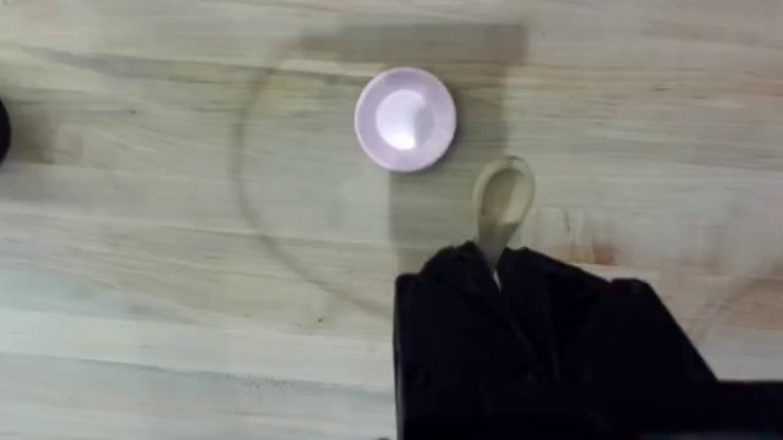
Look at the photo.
(1) For a two-finger grasp, how wide is the pink plate (millimeters)? Answer in JSON.
Solution: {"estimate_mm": 78}
